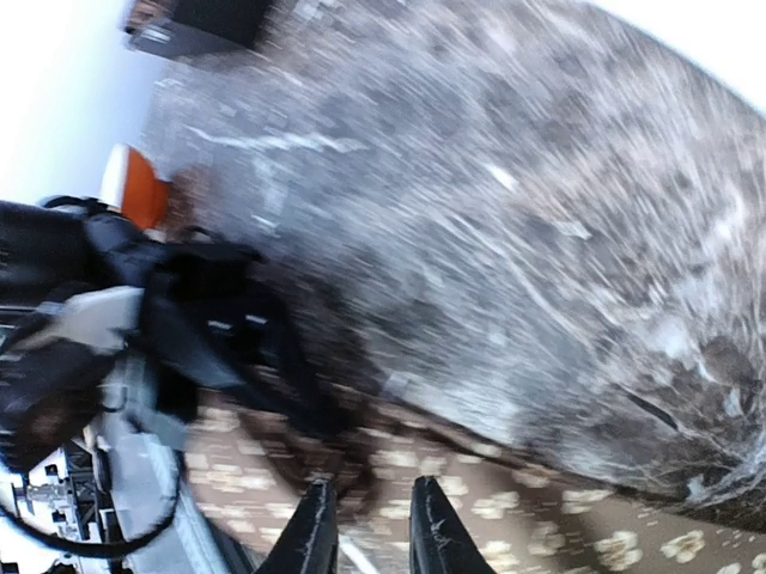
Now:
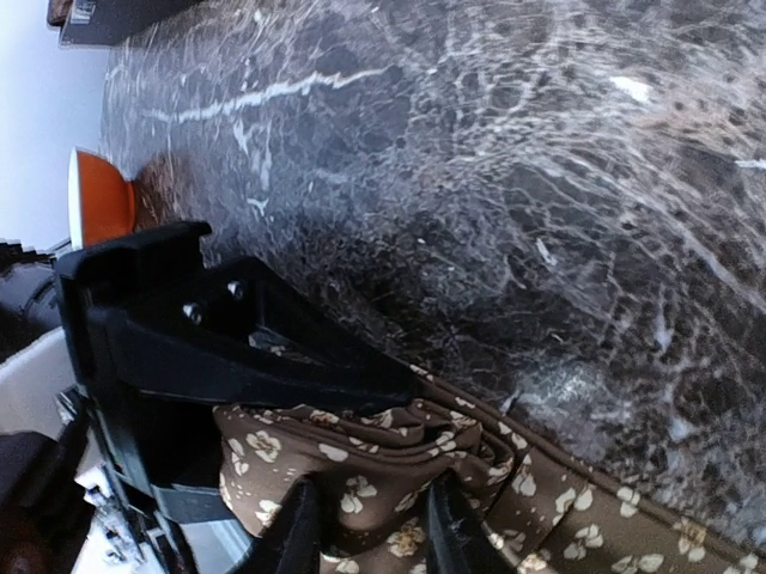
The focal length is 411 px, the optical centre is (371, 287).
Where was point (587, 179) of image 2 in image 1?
[468, 235]
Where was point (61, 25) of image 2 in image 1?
[133, 33]
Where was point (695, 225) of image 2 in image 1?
[528, 270]
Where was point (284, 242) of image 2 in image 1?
[276, 252]
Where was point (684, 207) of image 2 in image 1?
[522, 258]
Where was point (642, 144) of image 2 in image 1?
[504, 216]
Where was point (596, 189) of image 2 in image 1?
[472, 242]
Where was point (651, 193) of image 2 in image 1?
[504, 247]
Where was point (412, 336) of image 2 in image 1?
[346, 328]
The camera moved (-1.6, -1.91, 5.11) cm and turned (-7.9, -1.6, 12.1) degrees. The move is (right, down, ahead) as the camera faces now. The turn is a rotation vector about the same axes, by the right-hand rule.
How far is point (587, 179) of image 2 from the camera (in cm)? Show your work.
In image 1: (468, 235)
Lens distortion: too large to triangulate
Depth ≈ 7.5 cm
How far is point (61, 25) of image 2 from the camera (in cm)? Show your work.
In image 1: (133, 33)
Lens distortion: too large to triangulate
Depth ≈ 25.6 cm
